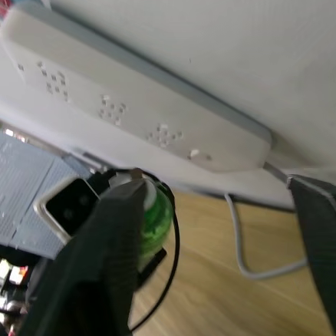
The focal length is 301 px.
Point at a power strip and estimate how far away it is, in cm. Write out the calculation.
Location: (139, 102)
Edges: (0, 27), (263, 164)
Apparent span = √((263 − 0)² + (164 − 27)²) = 297 px
Real span ≈ 17.2 cm
Distance from the camera = focal length × real span ÷ apparent span = 301 × 17.2 ÷ 297 = 17.4 cm
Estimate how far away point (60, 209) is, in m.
0.240
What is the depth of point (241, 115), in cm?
19.2
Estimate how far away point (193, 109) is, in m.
0.182
